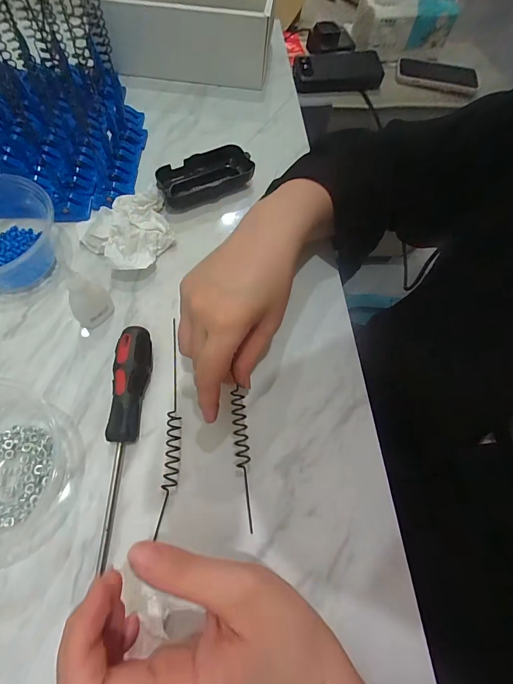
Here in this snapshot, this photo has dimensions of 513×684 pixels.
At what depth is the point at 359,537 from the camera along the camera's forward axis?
270mm

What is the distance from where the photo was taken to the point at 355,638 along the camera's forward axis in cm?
24.5

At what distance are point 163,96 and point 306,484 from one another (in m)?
0.513

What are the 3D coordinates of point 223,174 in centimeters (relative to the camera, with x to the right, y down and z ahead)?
(-4.1, -20.2, 39.7)

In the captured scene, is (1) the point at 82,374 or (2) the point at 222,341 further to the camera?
(1) the point at 82,374

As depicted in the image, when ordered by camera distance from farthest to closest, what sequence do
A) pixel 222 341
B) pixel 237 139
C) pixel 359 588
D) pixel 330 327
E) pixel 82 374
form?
pixel 237 139
pixel 330 327
pixel 82 374
pixel 359 588
pixel 222 341

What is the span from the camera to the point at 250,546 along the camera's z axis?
260mm

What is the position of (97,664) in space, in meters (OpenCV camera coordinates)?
(-0.067, 0.134, 0.147)

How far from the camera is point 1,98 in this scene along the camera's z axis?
1.190 feet

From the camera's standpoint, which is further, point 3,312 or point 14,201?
point 14,201

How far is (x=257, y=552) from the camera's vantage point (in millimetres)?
259

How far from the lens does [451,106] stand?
2.010 feet

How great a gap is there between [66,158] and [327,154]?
298 millimetres

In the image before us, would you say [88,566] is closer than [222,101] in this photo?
Yes

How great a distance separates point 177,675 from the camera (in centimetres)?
15.5

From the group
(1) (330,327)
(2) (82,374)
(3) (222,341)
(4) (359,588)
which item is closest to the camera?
(3) (222,341)

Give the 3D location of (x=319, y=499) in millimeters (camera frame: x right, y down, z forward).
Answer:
(48, 122, 278)

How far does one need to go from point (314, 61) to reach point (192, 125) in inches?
12.04

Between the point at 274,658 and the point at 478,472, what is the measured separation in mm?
272

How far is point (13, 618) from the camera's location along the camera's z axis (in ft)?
0.759

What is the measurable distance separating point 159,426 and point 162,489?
4.8 centimetres

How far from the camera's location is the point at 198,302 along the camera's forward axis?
0.233 m

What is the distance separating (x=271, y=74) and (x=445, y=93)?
35.0cm
